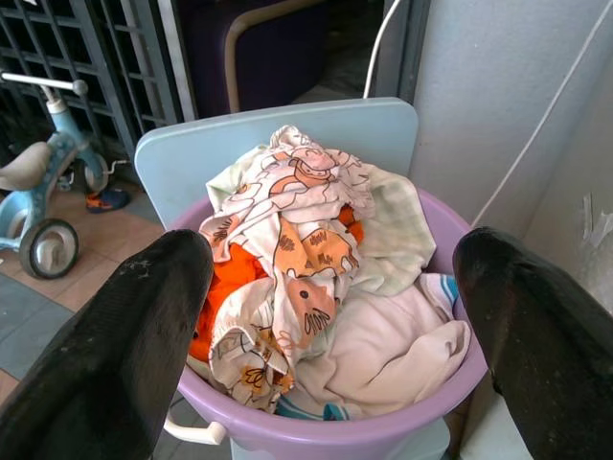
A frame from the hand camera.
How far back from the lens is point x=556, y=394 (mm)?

About 64 mm from the camera.

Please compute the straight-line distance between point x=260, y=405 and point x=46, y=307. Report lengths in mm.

My estimate is 1086 mm.

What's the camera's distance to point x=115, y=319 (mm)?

62 mm.

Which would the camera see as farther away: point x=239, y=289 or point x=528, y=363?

It's point x=239, y=289.

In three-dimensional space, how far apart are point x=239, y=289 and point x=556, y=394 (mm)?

Around 286 mm, point to point.

